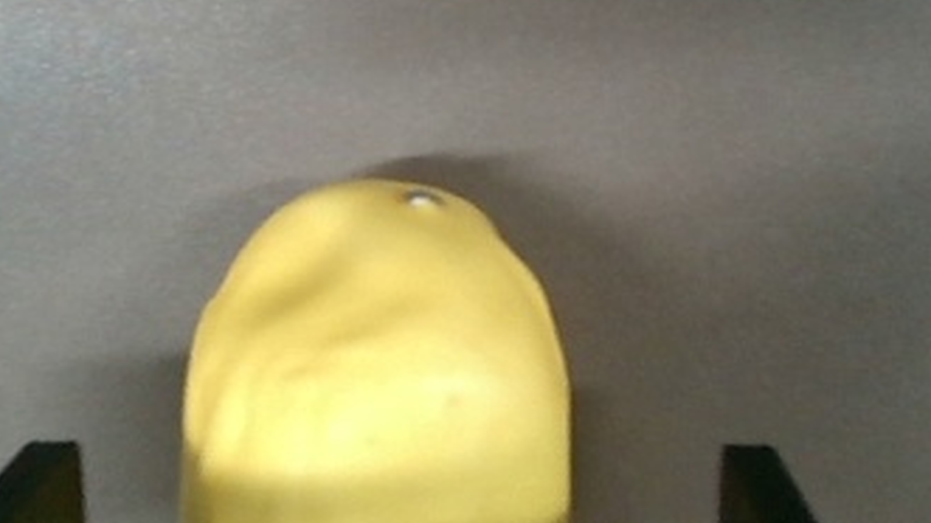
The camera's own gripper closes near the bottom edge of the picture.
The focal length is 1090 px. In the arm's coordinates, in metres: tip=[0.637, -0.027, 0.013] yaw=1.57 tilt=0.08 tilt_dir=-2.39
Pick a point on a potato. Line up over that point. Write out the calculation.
Potato: at (375, 462)
Spot straight below the gripper: (404, 516)
Error right in the picture ≈ 0.001 m
Error up in the picture ≈ 0.021 m
Picture right, in the arm's axes = (cos(yaw), sin(yaw)) = (cos(1.57), sin(1.57)) = (0.001, 1.000)
Picture up, in the arm's axes = (-sin(yaw), cos(yaw)) = (-1.000, 0.001)
Move = error right · picture right + error up · picture up = 0.001 · (0.001, 1.000) + 0.021 · (-1.000, 0.001) = (-0.021, 0.001) m
Target = tip + move = (0.637, -0.027) + (-0.021, 0.001) = (0.616, -0.026) m
Length of the move = √((-0.021)² + 0.001²) = 0.021 m
Lined up before the move (within 0.02 m)? 0.021 ≥ 0.02, so no
